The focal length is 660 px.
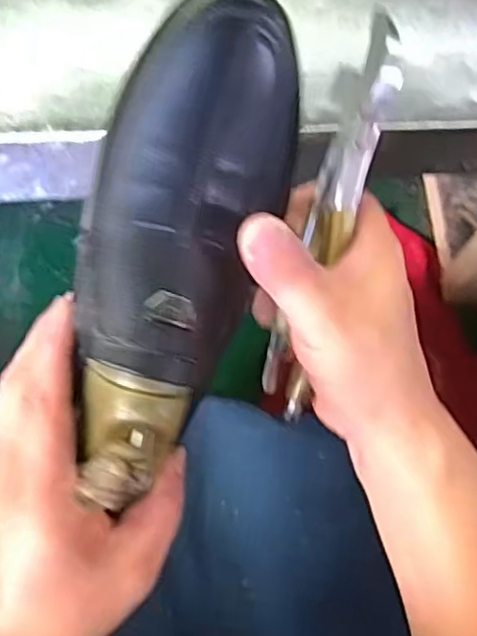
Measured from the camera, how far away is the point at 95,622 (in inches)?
11.33

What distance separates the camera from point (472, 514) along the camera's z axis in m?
0.291

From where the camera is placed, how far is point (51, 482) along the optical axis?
0.885ft

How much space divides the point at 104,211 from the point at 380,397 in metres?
0.144

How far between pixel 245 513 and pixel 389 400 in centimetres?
29.0

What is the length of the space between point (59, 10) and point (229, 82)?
248 millimetres

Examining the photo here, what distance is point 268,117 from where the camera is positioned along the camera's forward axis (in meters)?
0.278

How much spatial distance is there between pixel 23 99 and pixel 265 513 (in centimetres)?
36.6

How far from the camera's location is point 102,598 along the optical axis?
28.2 cm

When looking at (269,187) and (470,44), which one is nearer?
(269,187)

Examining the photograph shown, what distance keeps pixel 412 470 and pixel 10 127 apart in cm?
32.4

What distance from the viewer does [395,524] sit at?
31.6 centimetres

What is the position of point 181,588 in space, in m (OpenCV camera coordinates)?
(-0.046, 0.212, 0.525)

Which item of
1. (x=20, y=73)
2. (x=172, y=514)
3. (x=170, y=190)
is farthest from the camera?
(x=20, y=73)

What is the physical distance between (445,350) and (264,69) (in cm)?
86.1

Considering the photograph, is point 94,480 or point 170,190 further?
point 170,190

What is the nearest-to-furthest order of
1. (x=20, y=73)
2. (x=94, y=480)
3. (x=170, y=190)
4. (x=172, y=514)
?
(x=94, y=480) < (x=170, y=190) < (x=172, y=514) < (x=20, y=73)

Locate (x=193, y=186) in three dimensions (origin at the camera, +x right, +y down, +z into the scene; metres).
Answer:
(-0.020, -0.056, 0.275)

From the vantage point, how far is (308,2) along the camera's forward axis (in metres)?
0.459

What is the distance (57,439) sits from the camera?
27.3 cm

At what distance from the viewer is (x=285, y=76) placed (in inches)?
10.78

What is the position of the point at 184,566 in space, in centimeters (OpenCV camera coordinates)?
(-4.5, 19.9, 53.4)

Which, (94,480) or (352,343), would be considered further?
(352,343)
